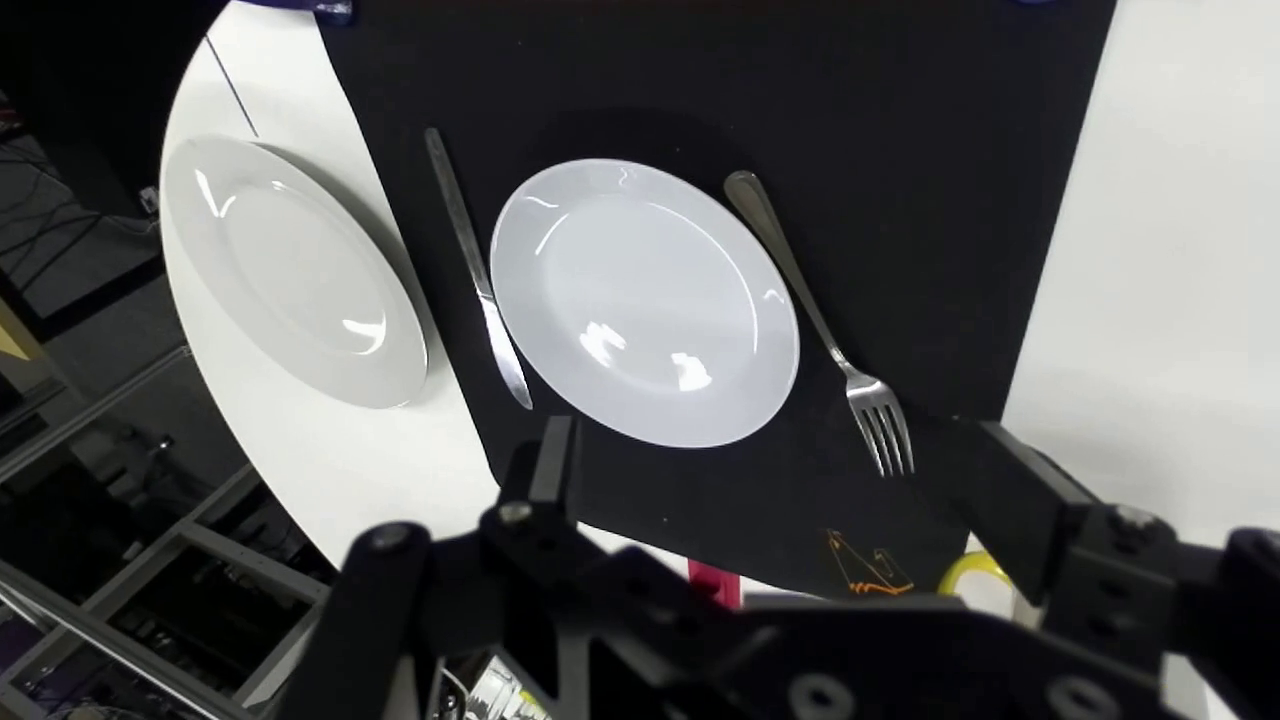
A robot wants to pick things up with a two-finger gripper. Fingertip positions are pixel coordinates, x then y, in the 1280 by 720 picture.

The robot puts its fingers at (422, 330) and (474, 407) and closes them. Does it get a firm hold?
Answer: No

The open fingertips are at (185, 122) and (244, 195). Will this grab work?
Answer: Yes

